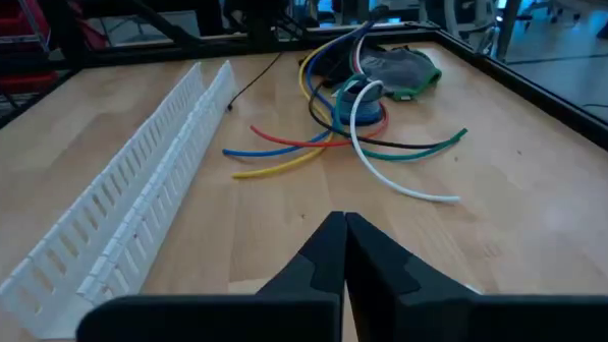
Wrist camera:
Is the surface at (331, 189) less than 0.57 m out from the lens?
yes

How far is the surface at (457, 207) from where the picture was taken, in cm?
around 28.7 cm

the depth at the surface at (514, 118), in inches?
around 16.2 in

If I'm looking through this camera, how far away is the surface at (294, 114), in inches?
around 17.7 in

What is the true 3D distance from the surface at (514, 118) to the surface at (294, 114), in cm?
around 28.6 cm

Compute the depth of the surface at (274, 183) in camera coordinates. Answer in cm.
around 32.8 cm

